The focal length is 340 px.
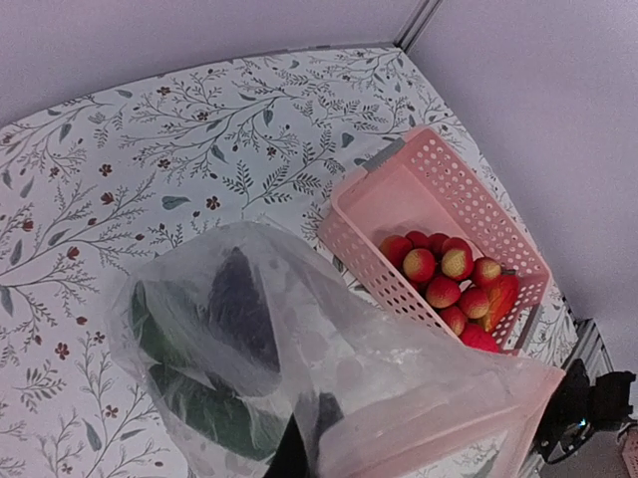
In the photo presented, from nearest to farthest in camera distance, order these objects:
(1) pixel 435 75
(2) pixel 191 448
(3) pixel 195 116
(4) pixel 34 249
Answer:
(2) pixel 191 448, (4) pixel 34 249, (3) pixel 195 116, (1) pixel 435 75

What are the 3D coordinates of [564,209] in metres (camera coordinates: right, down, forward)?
(0.472, -0.047, 0.525)

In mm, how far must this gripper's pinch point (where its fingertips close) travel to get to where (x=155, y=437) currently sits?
275

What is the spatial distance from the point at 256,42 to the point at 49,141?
35.5cm

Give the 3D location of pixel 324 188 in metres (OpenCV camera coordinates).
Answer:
(0.011, -0.059, 0.435)

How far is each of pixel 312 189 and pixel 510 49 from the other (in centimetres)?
47.0

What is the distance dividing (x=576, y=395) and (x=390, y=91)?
0.62m

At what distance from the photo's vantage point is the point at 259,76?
1.572 ft

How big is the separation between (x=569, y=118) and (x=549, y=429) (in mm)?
526

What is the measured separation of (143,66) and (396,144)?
1.230ft

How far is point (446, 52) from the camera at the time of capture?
61.5 centimetres

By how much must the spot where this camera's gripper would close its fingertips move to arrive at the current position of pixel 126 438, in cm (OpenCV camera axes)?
(-18.5, 14.7, 16.1)

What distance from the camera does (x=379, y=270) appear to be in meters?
0.34

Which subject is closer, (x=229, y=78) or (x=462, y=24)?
(x=229, y=78)

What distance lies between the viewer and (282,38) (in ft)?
1.69

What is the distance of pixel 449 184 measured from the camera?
457 millimetres

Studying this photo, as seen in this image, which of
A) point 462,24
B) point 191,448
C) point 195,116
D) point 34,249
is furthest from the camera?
point 462,24

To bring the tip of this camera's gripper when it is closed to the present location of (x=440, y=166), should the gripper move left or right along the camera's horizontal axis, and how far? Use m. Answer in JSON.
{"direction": "right", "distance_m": 0.173}

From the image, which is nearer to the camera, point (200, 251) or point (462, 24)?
point (200, 251)

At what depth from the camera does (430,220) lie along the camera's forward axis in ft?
1.54

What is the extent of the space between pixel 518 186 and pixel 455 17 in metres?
0.37

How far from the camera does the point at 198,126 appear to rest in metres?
0.41

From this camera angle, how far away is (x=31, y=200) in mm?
303

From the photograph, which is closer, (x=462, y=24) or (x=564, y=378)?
(x=564, y=378)

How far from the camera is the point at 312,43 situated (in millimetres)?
561

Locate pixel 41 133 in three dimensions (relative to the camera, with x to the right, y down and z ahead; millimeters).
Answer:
(-362, -133, 334)

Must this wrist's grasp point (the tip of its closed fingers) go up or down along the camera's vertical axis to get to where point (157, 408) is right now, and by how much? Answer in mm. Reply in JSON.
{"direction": "down", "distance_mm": 118}
